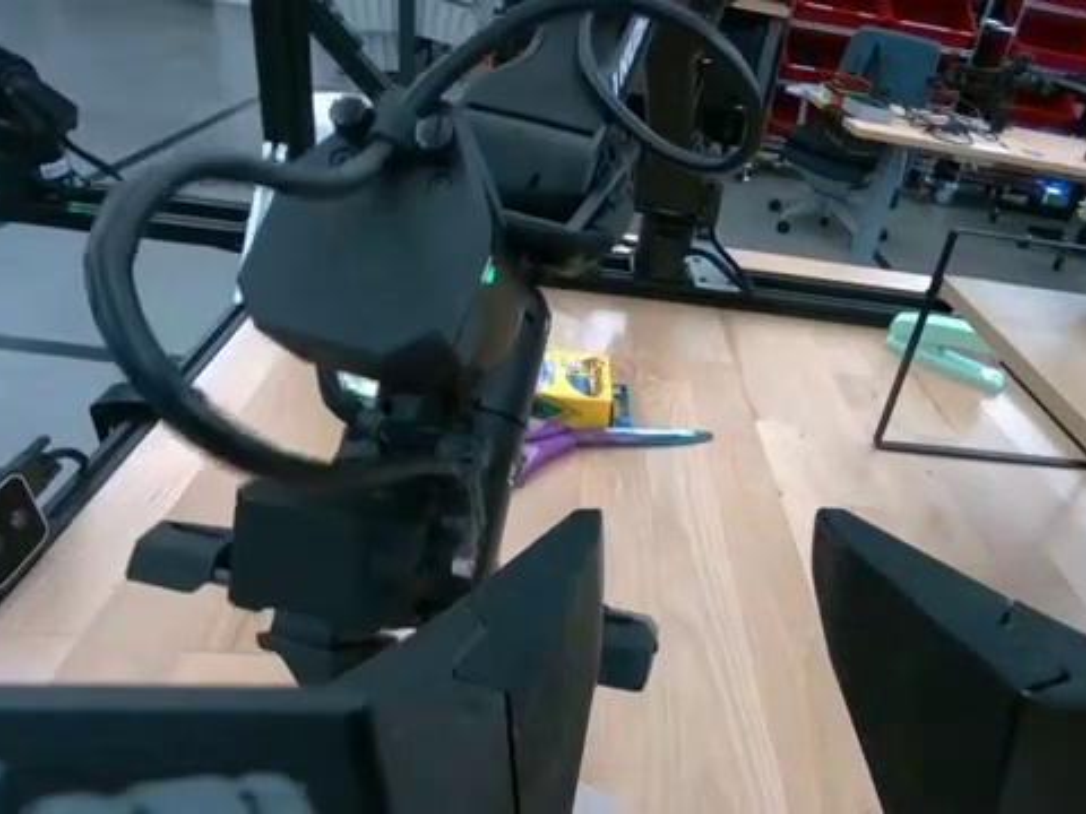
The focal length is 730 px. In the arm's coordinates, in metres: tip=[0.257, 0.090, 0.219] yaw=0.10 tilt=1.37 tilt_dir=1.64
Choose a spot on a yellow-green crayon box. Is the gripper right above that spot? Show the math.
Yellow-green crayon box: pixel (575, 376)
Spot straight below the gripper: below the image
Error right in the image ≈ -0.030 m
Error up in the image ≈ 0.393 m
Image right, in the arm's axes = (cos(yaw), sin(yaw)) = (cos(0.10), sin(0.10)) = (0.995, 0.100)
Image up, in the arm's axes = (-sin(yaw), cos(yaw)) = (-0.100, 0.995)
Move = error right × image right + error up × image up = -0.030 × (0.995, 0.100) + 0.393 × (-0.100, 0.995) = (-0.069, 0.388) m
Goal = tip + move = (0.257, 0.090) + (-0.069, 0.388) = (0.188, 0.478) m
Distance to move = √((-0.069)² + 0.388²) = 0.394 m
Lined up (within 0.02 m)? 0.394 ≥ 0.02, so no
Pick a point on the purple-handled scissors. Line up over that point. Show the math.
Purple-handled scissors: pixel (550, 439)
Spot straight below the gripper: below the image
Error right in the image ≈ -0.042 m
Error up in the image ≈ 0.336 m
Image right, in the arm's axes = (cos(yaw), sin(yaw)) = (cos(0.10), sin(0.10)) = (0.995, 0.100)
Image up, in the arm's axes = (-sin(yaw), cos(yaw)) = (-0.100, 0.995)
Move = error right × image right + error up × image up = -0.042 × (0.995, 0.100) + 0.336 × (-0.100, 0.995) = (-0.075, 0.330) m
Goal = tip + move = (0.257, 0.090) + (-0.075, 0.330) = (0.182, 0.420) m
Distance to move = √((-0.075)² + 0.330²) = 0.338 m
Lined up before moving (within 0.02 m)? 0.338 ≥ 0.02, so no
